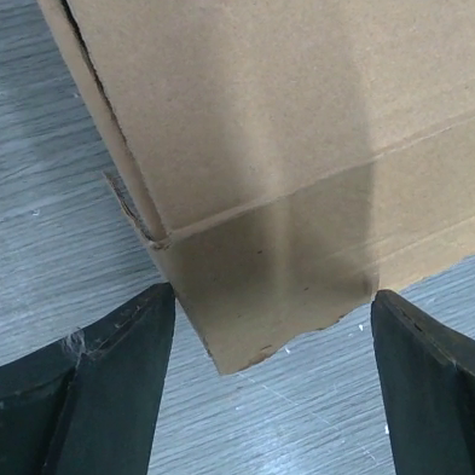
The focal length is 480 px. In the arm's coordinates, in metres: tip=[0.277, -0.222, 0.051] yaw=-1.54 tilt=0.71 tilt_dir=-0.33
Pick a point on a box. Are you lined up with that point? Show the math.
Box: pixel (330, 121)
Spot straight below the gripper: (268, 291)
Error right in the image ≈ 0.006 m
Error up in the image ≈ 0.052 m
Image right, in the arm's axes = (cos(yaw), sin(yaw)) = (cos(-1.54), sin(-1.54)) = (0.031, -1.000)
Image up, in the arm's axes = (-sin(yaw), cos(yaw)) = (1.000, 0.031)
Move = error right × image right + error up × image up = 0.006 × (0.031, -1.000) + 0.052 × (1.000, 0.031) = (0.052, -0.004) m
Goal = tip + move = (0.277, -0.222) + (0.052, -0.004) = (0.329, -0.226) m
Distance to move = √(0.052² + (-0.004)²) = 0.052 m
Lined up (within 0.02 m)? 0.052 ≥ 0.02, so no
